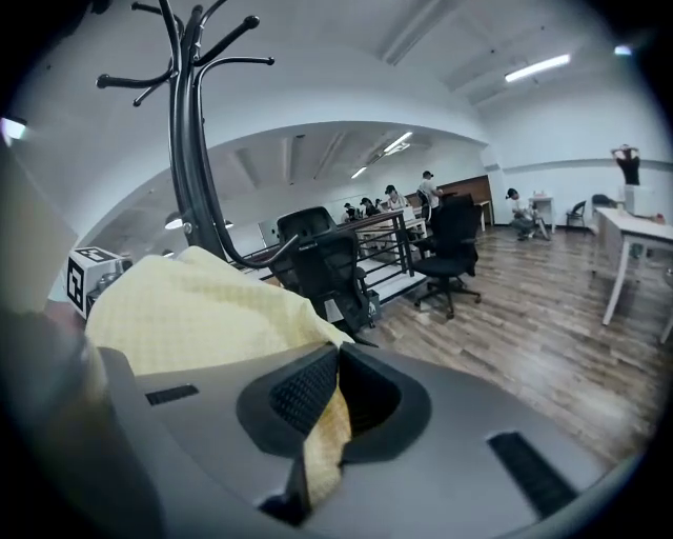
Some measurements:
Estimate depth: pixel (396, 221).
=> It's 199 cm away.
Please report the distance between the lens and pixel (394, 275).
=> 200 cm, roughly.
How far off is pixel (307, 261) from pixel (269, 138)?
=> The distance is about 148 cm.
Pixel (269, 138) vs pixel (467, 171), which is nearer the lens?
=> That would be pixel (269, 138).
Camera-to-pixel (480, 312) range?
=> Estimated at 115 cm.
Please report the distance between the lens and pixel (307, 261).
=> That's 84 cm.
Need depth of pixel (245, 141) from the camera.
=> About 118 cm.
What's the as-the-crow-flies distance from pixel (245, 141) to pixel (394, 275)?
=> Somewhere around 226 cm.
